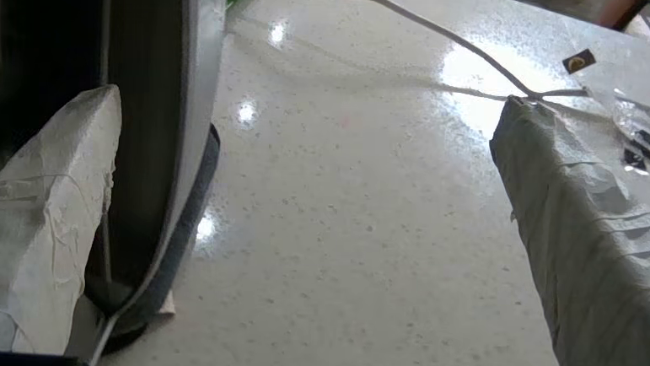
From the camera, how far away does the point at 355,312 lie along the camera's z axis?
0.320 meters

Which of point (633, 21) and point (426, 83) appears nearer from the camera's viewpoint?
point (426, 83)

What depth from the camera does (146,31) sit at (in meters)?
0.119

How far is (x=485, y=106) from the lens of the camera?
505mm

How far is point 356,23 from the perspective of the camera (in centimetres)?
54.6

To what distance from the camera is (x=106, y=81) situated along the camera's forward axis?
12.9 centimetres

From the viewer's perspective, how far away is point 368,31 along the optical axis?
1.779 feet

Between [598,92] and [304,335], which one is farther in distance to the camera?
[598,92]

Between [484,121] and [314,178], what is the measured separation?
18.5cm

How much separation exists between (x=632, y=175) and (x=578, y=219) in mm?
448

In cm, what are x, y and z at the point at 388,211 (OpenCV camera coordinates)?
(4.1, 1.8, 38.1)

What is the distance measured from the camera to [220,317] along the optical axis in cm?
29.2

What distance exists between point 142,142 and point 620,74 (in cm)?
61.7

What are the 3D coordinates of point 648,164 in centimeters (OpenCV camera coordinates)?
(28.1, -1.8, 51.5)

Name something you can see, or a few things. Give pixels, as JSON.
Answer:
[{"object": "curved silver handle band", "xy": [201, 43]}, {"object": "thin white cable", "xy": [395, 8]}]

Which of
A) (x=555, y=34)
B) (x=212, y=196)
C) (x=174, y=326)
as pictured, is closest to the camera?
(x=174, y=326)

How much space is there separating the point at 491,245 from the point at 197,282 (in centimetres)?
20.2

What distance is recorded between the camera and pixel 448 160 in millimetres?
437
